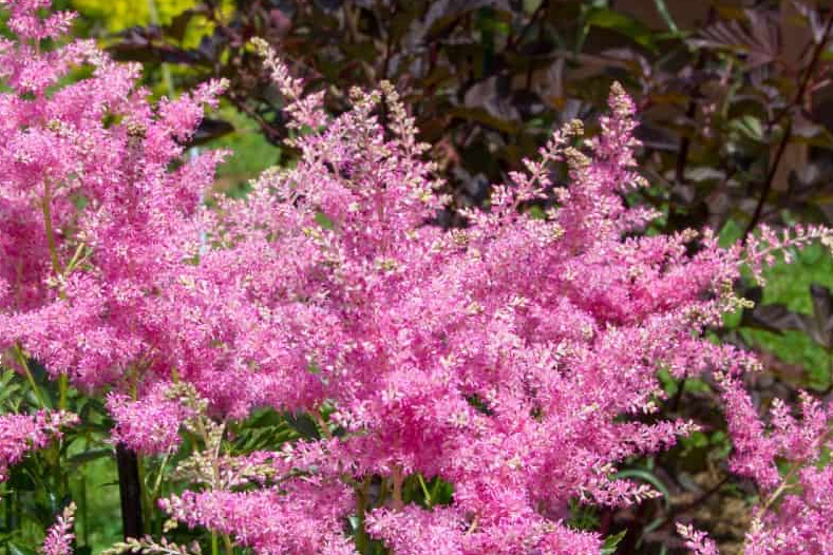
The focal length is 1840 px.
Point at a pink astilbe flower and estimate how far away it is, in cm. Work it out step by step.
Pixel: (454, 352)
Edge pixels: (181, 519), (702, 236)
Size in pixels = √((702 - 181)² + (519 - 236)²) = 593 px
Actual size ≈ 43.1 cm
Depth = focal length · actual size / size in pixels = 1840 · 43.1 / 593 = 133.7 cm
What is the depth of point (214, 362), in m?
1.385
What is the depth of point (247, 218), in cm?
143.6
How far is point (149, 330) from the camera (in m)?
1.355
